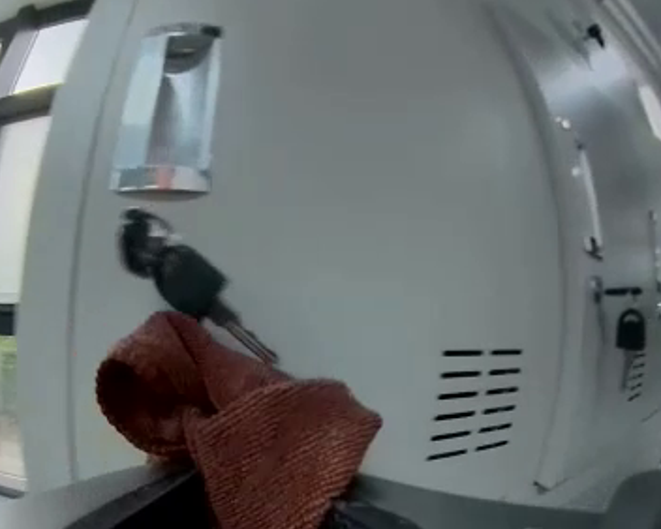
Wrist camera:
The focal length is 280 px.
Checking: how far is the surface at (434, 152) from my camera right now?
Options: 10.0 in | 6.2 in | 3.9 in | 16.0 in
6.2 in
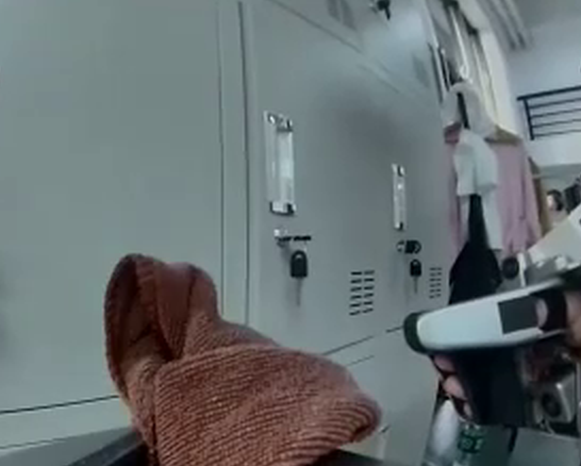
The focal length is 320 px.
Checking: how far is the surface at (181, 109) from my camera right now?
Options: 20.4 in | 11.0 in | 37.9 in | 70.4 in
11.0 in
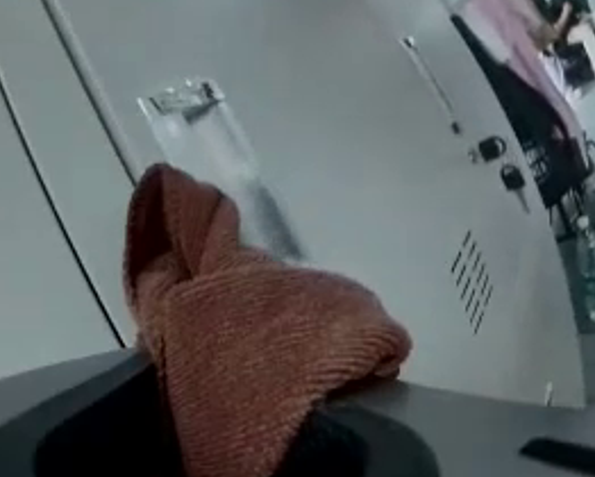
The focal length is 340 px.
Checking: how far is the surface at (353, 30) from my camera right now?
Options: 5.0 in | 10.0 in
10.0 in
